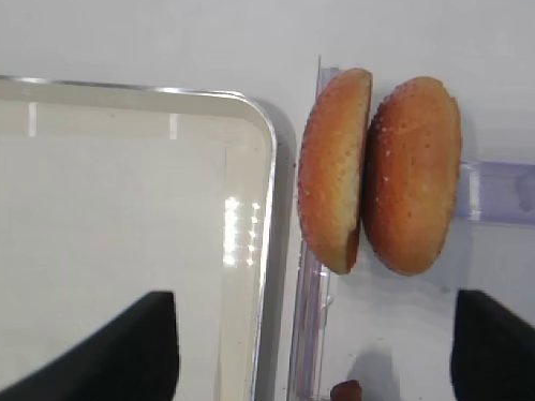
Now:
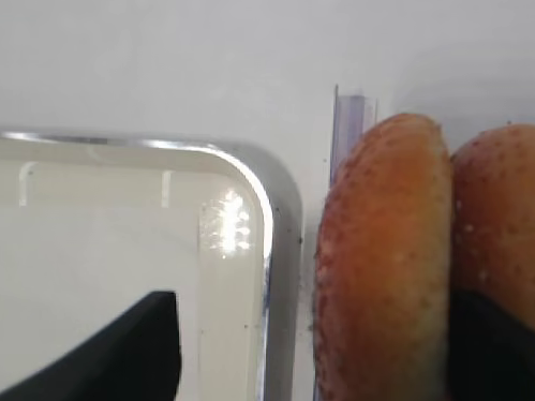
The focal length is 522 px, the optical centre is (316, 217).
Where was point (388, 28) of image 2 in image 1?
[355, 22]
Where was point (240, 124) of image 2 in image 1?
[256, 86]
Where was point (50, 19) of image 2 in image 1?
[131, 15]
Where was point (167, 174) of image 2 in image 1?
[206, 119]
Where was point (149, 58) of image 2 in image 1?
[196, 41]
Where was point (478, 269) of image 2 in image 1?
[386, 149]
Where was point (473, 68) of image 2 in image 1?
[411, 49]
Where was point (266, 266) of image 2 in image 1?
[271, 175]
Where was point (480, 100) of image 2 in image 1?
[416, 70]
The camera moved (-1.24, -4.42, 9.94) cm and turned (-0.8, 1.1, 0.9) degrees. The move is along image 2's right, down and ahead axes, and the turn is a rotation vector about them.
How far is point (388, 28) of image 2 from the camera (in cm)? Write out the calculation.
Match in image 1: (355, 22)
Lens distortion: small
Corrected for the turn = (355, 22) rotated by (0.8, -1.1, -0.9) degrees = (342, 13)
Disparity in x = 342 - 388 = -46 px
Pixels from centre = 342 - 316 = 26 px
Depth = (focal length * move right - pixels from centre * move ahead) / disparity = (522 * (-1.24) - 26 * 9.94) / (-46) = (-647.28 - 258.44) / (-46) = -905.72 / (-46) = 19.7 cm
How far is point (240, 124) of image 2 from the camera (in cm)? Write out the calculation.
Match in image 1: (256, 86)
Lens distortion: small
Corrected for the turn = (256, 86) rotated by (0.8, -1.1, -0.9) degrees = (243, 79)
Disparity in y = 79 - 124 = -45 px
Pixels from centre = 79 - 217 = -138 px
Depth = (focal length * move down - pixels from centre * move ahead) / disparity = (522 * (-4.42) - (-138) * 9.94) / (-45) = (-2307.24 - (-1371.72)) / (-45) = -935.52 / (-45) = 20.8 cm
